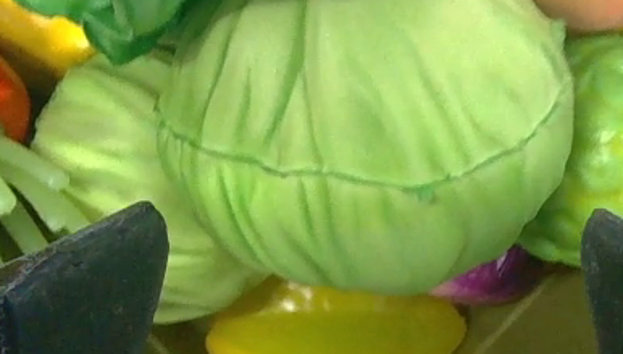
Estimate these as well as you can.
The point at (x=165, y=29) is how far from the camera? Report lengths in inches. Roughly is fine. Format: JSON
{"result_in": 6}

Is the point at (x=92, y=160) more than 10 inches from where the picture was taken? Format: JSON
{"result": false}

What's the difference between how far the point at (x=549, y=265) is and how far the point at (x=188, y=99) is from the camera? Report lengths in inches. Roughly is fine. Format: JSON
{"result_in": 4}

